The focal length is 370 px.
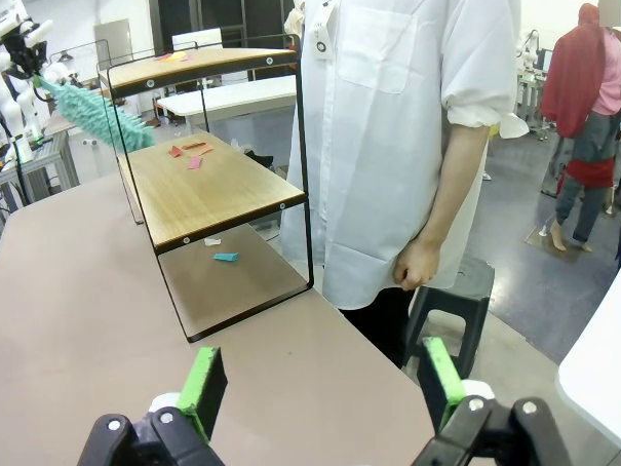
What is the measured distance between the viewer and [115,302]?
1.811 feet

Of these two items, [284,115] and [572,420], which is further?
[284,115]

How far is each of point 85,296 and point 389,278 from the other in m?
0.583

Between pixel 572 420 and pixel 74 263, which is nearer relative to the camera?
pixel 74 263

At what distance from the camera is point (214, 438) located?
0.355m

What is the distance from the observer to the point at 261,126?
12.941 ft

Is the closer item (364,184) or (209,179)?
(209,179)

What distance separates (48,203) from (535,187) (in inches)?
125.27

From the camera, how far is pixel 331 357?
0.452 m

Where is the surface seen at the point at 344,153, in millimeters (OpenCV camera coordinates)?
(61, -144, 659)

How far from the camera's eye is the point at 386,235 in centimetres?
67.8

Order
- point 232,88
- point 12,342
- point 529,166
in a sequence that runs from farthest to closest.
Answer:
point 529,166
point 232,88
point 12,342

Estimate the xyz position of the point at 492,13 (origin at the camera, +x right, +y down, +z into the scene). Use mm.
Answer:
(267, -324, 430)

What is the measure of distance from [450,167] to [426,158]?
0.043 metres

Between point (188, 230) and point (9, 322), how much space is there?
442mm

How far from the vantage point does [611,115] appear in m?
1.472

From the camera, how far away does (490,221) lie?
2.231 metres

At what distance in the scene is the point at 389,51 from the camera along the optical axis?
0.532 metres

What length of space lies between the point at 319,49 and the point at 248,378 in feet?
1.828

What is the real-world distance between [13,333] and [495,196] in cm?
283.3

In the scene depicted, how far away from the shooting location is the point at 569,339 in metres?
1.340

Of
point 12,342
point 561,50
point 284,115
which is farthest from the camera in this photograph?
point 284,115

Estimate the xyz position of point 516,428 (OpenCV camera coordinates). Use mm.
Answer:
(60, 55, 84)
